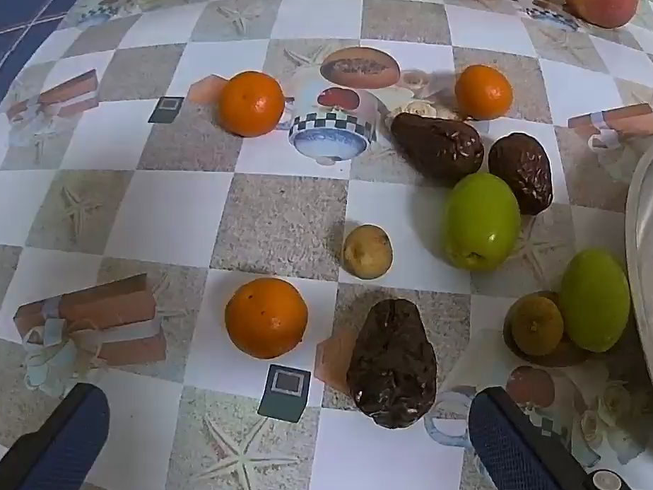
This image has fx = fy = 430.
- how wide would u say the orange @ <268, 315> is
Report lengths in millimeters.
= 34
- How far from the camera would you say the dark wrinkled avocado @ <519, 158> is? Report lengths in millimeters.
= 193
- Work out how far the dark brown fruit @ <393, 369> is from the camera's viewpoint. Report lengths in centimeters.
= 15.4
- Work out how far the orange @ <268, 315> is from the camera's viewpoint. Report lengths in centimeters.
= 17.3
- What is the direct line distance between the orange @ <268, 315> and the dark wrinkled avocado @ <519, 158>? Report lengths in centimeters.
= 14.7
